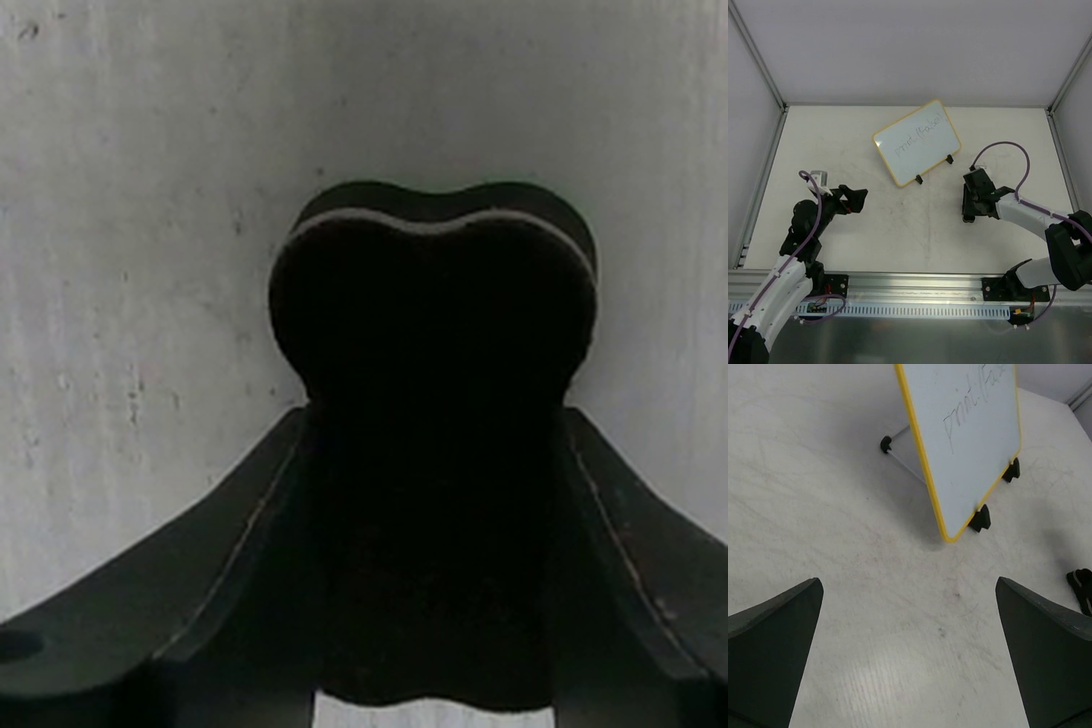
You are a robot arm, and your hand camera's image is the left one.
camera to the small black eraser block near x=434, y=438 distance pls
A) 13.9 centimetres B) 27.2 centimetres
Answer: A
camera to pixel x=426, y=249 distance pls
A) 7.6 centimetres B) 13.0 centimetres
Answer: B
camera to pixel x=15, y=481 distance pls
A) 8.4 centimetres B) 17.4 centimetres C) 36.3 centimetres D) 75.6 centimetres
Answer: B
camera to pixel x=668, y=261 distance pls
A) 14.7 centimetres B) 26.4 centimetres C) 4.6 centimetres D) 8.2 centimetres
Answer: A
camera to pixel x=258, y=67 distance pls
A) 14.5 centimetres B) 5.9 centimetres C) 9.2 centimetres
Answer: A
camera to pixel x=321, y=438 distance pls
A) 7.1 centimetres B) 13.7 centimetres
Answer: B
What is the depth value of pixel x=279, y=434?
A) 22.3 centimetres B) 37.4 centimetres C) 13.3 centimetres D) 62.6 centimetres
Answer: C
